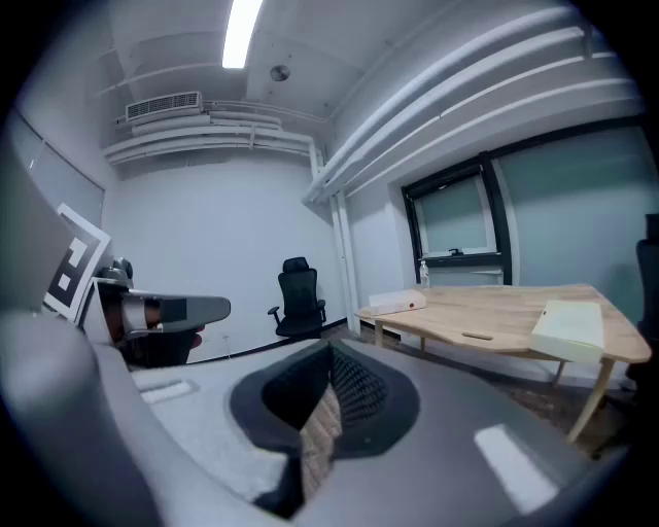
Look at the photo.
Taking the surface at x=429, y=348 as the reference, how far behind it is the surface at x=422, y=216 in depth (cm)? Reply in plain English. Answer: Depth difference is 21 cm.
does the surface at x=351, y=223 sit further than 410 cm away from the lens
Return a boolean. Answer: false
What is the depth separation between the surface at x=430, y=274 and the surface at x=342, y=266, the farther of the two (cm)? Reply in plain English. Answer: About 58 cm further away.
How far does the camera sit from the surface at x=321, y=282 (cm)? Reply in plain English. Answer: 237 cm, roughly.
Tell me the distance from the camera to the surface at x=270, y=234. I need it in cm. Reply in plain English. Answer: About 204 cm.
